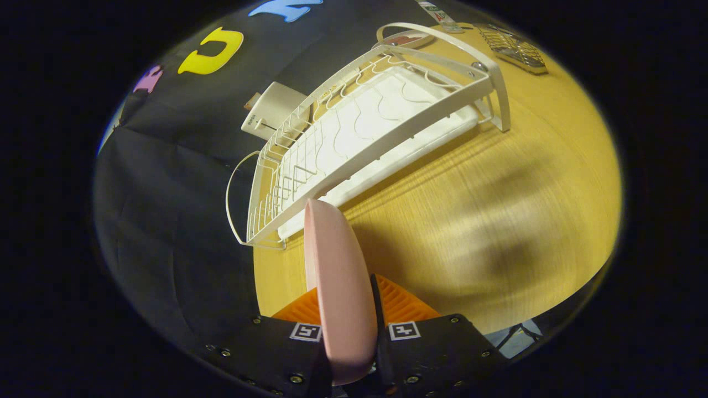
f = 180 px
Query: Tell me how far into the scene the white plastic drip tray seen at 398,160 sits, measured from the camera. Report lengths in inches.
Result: 7.5 in
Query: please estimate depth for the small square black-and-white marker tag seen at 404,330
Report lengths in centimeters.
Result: 6.0 cm
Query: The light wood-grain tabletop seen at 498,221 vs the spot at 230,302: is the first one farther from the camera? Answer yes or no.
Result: no
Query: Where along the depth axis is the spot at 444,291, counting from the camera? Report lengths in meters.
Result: 0.123 m
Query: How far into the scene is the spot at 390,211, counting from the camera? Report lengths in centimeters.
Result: 18.9 cm
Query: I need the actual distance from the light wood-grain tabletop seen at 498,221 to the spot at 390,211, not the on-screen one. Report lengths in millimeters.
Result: 109 mm
